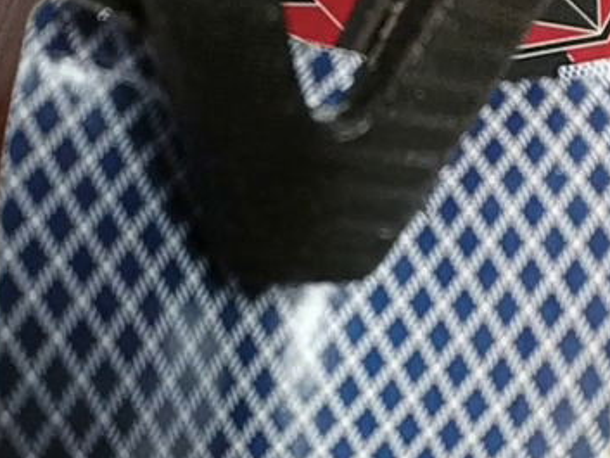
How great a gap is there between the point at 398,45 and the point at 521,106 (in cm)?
1.8

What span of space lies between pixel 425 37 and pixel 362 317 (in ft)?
0.080

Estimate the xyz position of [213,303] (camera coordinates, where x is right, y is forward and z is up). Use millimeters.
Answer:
(-8, 51, -7)

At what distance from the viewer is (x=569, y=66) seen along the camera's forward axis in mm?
246

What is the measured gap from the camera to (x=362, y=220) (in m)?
0.051

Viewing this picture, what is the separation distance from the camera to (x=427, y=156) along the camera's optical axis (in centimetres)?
5.0

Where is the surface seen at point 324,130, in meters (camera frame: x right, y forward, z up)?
(0.002, 0.047, 0.008)

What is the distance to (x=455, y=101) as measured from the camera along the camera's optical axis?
0.160 feet

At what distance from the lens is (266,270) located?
51mm

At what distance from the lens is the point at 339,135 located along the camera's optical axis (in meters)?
0.048

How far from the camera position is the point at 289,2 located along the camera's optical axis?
0.296 meters

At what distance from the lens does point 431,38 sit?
0.046 m

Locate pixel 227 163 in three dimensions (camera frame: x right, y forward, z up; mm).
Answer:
(-6, 45, 5)

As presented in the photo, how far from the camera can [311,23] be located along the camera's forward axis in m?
0.288

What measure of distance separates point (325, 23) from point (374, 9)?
0.789ft

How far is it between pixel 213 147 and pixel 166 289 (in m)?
0.014
